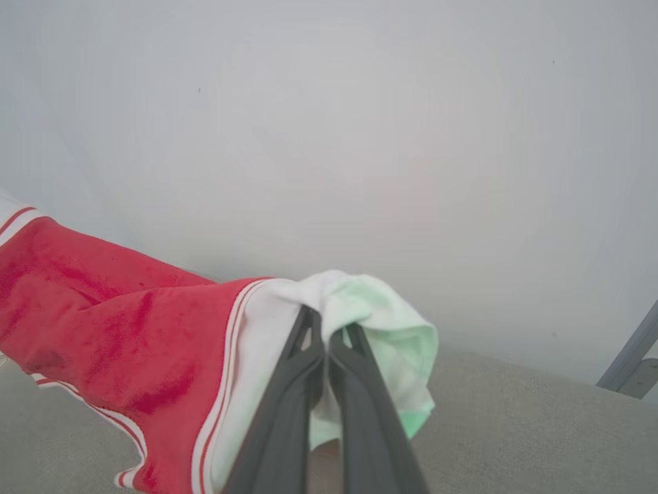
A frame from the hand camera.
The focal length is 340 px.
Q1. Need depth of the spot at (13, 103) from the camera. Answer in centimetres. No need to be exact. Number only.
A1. 71

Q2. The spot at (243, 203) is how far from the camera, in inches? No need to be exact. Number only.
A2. 28

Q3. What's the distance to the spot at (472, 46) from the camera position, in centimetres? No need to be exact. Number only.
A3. 41

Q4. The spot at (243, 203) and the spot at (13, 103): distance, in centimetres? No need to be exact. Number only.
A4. 56

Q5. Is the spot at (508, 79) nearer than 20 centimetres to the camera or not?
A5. no

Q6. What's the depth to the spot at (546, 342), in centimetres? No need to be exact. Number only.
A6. 61

